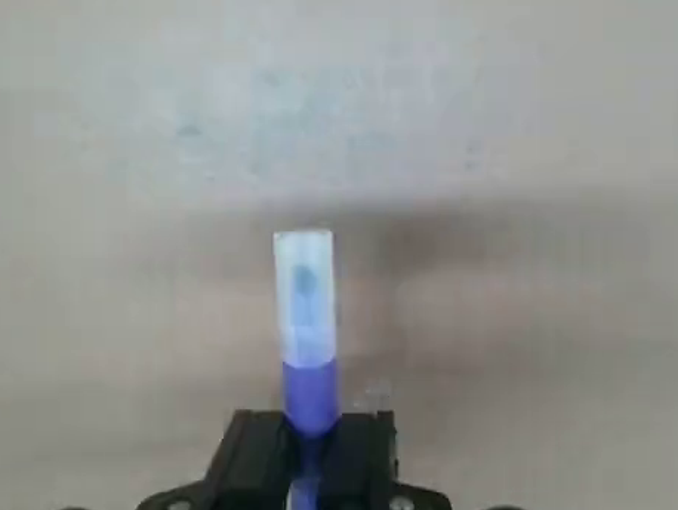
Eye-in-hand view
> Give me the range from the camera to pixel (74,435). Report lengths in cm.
25.6
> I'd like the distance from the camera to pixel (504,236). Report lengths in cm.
23.6
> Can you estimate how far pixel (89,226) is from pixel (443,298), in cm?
15.2
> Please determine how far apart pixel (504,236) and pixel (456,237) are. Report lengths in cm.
2.0
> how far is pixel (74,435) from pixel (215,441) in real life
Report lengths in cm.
6.4
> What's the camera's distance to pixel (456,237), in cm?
23.7
